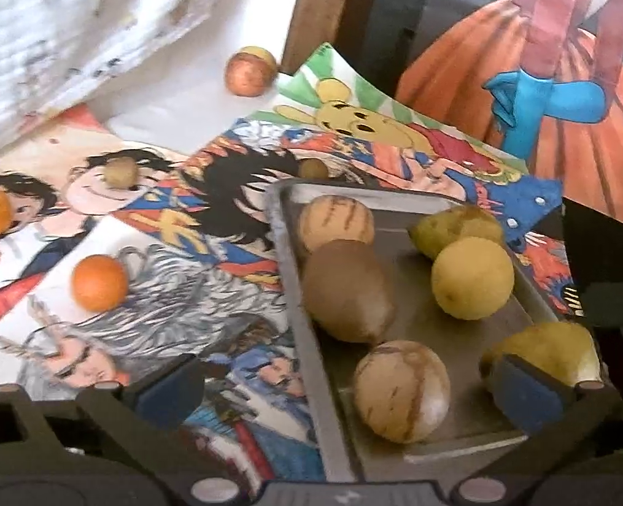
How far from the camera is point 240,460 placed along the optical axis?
0.176 metres

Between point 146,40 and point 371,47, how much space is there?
54.9 centimetres

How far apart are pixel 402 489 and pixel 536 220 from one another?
43.3cm

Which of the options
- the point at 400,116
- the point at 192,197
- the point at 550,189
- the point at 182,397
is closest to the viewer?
the point at 182,397

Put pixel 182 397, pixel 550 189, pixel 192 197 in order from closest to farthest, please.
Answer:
pixel 182 397
pixel 192 197
pixel 550 189

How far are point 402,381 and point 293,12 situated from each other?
0.611m

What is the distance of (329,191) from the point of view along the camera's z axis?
15.62 inches

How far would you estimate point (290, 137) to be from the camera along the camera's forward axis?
0.488 meters

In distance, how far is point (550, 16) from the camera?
27.21 inches

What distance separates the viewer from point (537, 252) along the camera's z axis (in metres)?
0.401

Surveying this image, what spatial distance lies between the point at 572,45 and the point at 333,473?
2.851 feet

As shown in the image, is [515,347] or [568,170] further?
[568,170]

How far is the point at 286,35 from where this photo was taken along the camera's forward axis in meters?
0.654

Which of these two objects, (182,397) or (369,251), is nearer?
(182,397)

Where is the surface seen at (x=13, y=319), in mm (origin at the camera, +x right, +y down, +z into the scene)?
(-163, 36, 208)

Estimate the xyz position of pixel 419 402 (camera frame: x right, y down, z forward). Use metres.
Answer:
(0.048, 0.068, 0.195)

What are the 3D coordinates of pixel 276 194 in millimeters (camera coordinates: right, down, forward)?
(-28, -47, 363)

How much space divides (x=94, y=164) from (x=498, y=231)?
0.338 m

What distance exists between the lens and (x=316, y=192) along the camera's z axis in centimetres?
39.2

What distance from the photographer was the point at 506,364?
4.77 inches

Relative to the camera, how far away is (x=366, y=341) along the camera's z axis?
0.804 feet

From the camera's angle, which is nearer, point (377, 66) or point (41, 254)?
point (41, 254)
